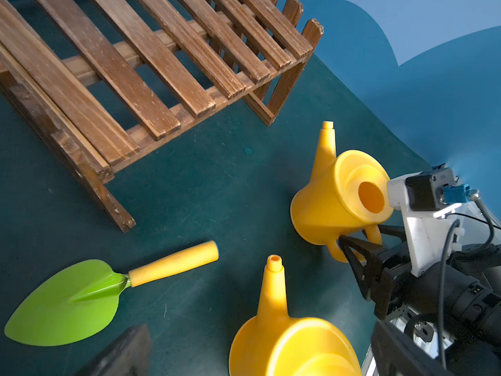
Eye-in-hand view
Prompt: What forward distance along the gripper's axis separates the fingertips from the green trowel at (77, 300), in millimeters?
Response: 91

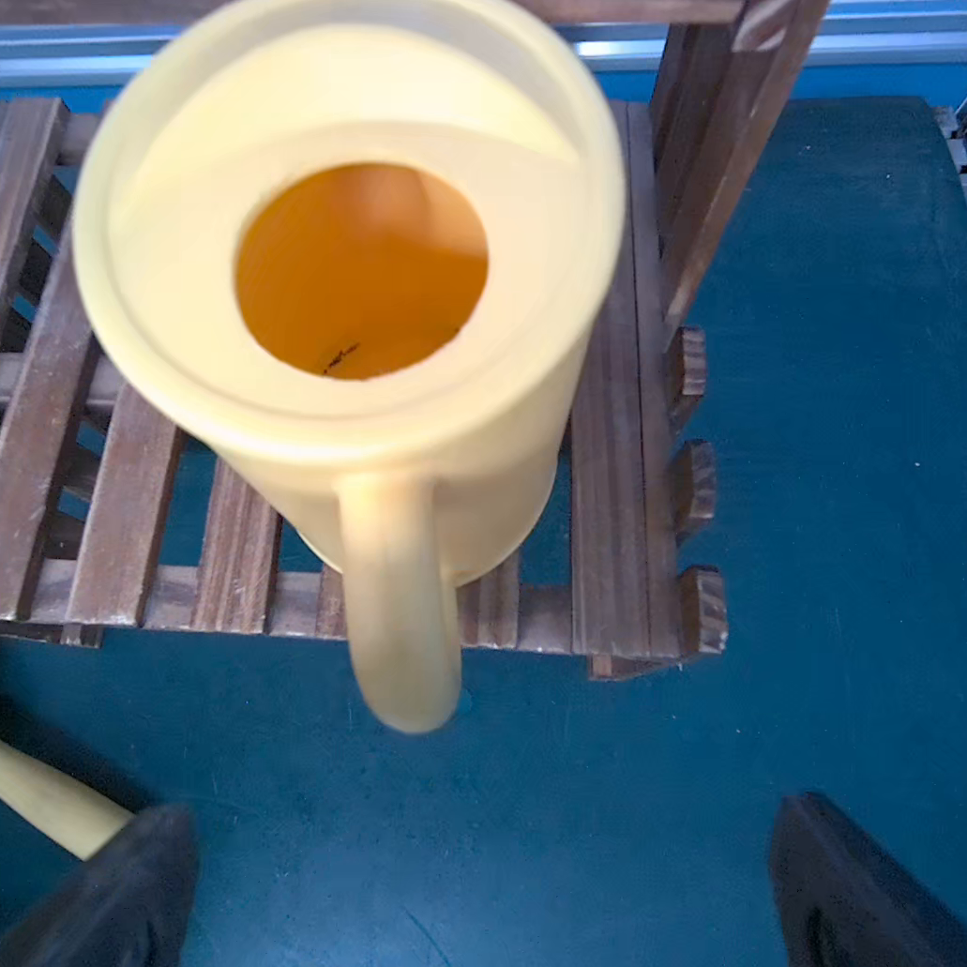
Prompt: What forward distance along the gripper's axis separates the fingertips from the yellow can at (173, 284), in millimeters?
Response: 40

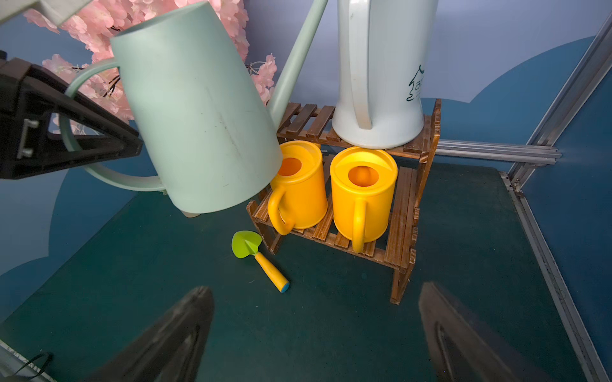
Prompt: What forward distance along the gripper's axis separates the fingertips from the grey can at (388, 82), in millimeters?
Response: 225

